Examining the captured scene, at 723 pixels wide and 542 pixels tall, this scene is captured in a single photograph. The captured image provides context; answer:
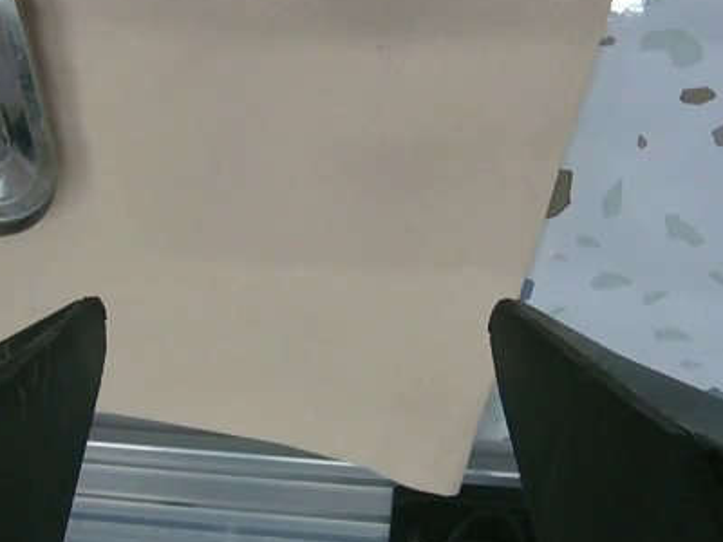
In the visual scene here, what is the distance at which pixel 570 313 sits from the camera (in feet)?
0.935

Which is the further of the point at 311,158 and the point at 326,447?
the point at 326,447

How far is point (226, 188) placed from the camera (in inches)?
9.90

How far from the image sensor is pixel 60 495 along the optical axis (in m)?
0.120

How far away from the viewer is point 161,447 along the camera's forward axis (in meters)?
0.346

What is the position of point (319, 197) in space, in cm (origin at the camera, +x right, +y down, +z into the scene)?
(-1.5, -2.6, 25.3)

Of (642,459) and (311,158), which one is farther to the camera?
(311,158)

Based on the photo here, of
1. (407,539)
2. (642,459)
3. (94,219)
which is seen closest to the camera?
(642,459)

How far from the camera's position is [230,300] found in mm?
283

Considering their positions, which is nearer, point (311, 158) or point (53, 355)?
point (53, 355)

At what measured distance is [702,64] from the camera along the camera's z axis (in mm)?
222

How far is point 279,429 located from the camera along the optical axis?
1.063 ft

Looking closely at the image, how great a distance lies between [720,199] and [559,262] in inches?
2.25

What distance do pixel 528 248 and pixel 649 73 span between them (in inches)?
2.84

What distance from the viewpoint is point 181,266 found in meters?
0.274

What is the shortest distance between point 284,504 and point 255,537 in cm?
3.4

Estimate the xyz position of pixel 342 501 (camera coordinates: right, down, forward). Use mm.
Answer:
(-10, 116, 365)

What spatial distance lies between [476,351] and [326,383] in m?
0.065

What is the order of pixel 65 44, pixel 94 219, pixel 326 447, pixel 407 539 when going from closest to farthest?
pixel 65 44
pixel 94 219
pixel 326 447
pixel 407 539

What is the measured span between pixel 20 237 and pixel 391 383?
0.161m

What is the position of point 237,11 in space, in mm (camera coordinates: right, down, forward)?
(-38, -80, 213)

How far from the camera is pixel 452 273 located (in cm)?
27.1

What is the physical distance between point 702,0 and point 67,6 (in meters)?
0.192
